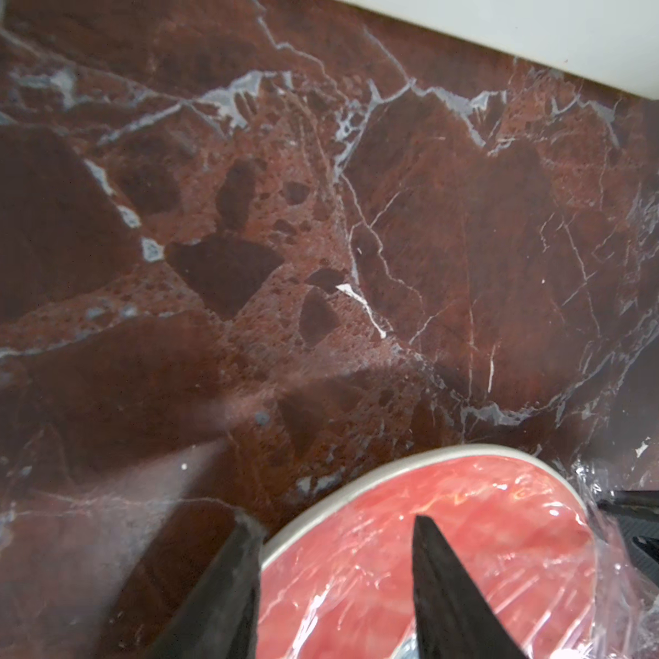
Work out how much the end effector should move sideways and vertically to point at the plastic wrap @ (517, 547). Answer in centimetres.

right: 7.8, down: 6.4

